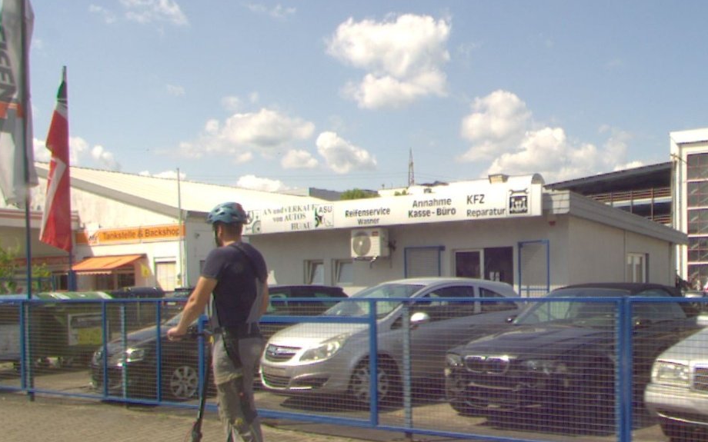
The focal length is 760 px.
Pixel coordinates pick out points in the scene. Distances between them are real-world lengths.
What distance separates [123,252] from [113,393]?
29750 mm

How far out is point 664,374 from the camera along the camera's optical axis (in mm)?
5909

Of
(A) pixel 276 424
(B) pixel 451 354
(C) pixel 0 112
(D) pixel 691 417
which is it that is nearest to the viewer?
(A) pixel 276 424

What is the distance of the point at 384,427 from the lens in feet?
24.3

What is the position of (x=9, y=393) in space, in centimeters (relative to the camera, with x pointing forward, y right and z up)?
(1186, -491, -245)

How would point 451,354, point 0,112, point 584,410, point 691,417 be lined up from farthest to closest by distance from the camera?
point 0,112 > point 451,354 > point 584,410 > point 691,417

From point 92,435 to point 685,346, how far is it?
18.5 ft

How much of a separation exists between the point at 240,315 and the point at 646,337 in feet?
9.35

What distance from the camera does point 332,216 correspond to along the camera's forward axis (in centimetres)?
1890

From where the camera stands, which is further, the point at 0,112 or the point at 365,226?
the point at 365,226

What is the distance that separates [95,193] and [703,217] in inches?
2372

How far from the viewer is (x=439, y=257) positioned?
1757cm

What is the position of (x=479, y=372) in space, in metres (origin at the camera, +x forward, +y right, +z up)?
(6.39, 1.09, -1.26)

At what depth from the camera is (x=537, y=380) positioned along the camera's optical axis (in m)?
6.86

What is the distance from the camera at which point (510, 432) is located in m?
6.83

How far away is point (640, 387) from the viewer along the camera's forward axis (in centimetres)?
514

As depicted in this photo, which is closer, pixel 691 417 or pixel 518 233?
pixel 691 417

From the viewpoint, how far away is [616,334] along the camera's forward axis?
17.4 ft

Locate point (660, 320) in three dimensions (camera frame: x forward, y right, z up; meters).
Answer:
(5.13, 2.20, -0.67)

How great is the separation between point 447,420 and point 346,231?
1187 centimetres

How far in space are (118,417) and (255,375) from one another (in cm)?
427

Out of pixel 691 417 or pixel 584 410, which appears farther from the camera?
pixel 584 410

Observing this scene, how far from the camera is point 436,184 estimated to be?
2068 centimetres
